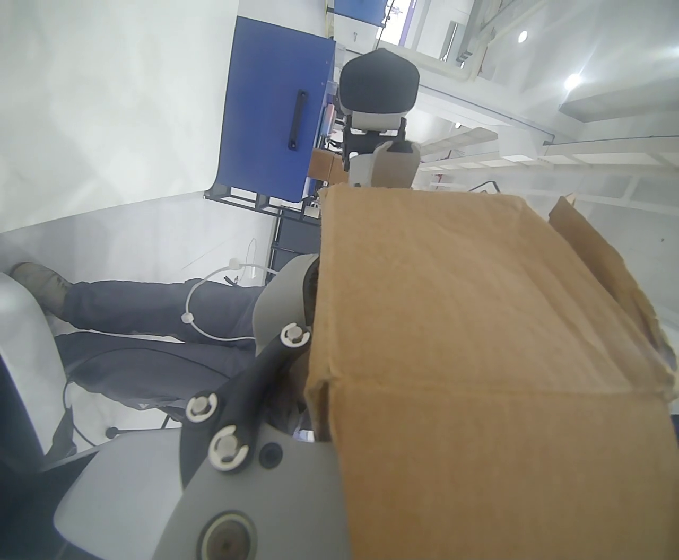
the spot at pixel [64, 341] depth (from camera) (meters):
0.7
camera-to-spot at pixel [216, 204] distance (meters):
2.2
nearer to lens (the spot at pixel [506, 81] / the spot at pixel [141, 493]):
spot at pixel [141, 493]
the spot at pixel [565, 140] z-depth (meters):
4.8
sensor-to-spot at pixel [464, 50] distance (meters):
4.9
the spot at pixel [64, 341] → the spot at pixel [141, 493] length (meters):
0.8
